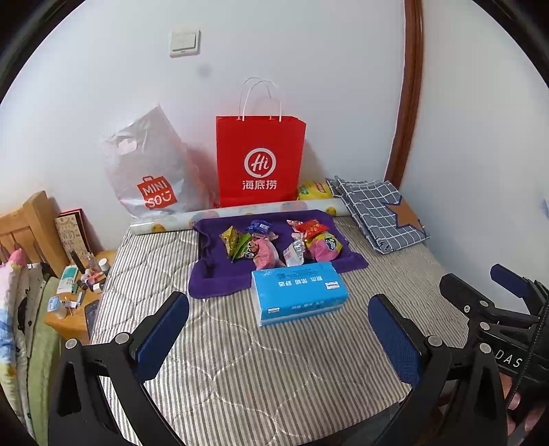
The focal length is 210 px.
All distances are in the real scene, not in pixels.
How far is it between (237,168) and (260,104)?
0.21 metres

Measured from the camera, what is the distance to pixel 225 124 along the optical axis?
45.0cm

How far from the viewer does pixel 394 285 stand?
1.416 ft

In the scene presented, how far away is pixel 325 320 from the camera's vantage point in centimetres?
35.5

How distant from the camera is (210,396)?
0.23 metres

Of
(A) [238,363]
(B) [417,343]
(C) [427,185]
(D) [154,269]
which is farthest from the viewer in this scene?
(C) [427,185]

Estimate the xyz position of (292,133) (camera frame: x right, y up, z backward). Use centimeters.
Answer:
(3.4, 25.7, -50.1)

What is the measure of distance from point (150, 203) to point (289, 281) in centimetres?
40.9

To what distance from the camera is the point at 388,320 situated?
8.5 centimetres

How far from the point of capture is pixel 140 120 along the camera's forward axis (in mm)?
322

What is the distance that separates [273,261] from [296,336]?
5.81 inches

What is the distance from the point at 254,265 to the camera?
45.1 centimetres

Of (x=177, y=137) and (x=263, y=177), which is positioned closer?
(x=177, y=137)

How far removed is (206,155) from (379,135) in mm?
636

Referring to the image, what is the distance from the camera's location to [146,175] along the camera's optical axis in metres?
0.43

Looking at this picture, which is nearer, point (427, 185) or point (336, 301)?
point (336, 301)

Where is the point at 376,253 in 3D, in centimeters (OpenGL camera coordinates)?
(26.1, -5.1, -52.2)
